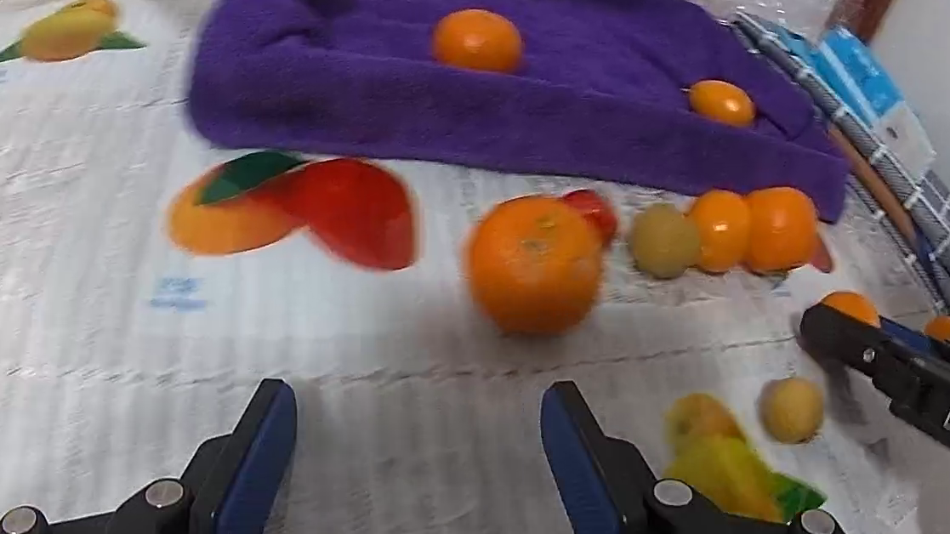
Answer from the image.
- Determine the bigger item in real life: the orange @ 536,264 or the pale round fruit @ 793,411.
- the orange
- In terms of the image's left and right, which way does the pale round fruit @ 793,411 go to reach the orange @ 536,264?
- left
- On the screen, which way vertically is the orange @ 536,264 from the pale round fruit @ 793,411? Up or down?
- up
